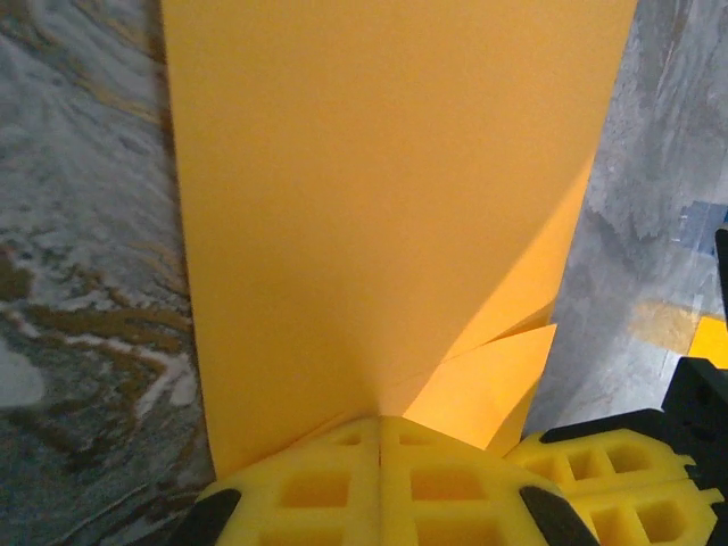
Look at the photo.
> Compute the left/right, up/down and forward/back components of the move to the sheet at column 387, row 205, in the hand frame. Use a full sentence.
Along the gripper's own axes, the sheet at column 387, row 205 is offset from the fingertips by 0.1 inches right, 1.9 inches up and 0.2 inches forward.
